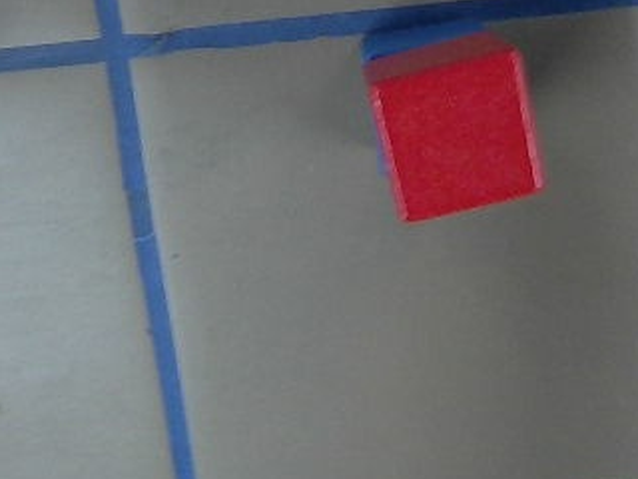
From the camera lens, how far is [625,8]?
380 millimetres

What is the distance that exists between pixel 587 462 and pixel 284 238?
184mm

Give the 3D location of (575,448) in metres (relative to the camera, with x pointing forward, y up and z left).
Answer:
(0.448, -0.099, -0.122)

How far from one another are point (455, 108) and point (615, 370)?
19.8 cm

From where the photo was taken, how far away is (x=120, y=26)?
1.254ft

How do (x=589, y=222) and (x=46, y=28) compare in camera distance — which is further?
(x=589, y=222)

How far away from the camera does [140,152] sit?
15.74 inches

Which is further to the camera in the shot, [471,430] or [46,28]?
[471,430]

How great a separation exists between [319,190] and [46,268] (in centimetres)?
12.8

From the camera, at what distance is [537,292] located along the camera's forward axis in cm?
42.1

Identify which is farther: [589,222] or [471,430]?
[471,430]

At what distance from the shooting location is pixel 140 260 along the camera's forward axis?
16.39 inches

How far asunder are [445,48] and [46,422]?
10.30 inches

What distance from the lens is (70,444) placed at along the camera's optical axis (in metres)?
0.447

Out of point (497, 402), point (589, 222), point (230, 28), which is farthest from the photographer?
point (497, 402)

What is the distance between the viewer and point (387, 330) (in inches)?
16.84

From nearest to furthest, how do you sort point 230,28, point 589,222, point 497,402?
point 230,28 → point 589,222 → point 497,402

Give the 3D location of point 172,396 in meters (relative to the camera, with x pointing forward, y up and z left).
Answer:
(0.439, -0.073, 0.069)

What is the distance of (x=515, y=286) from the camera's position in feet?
1.379

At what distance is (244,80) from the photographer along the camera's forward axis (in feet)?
1.278

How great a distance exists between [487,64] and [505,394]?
199 millimetres

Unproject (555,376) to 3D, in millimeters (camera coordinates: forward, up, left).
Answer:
(435, -63, -110)

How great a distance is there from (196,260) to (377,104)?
152 mm
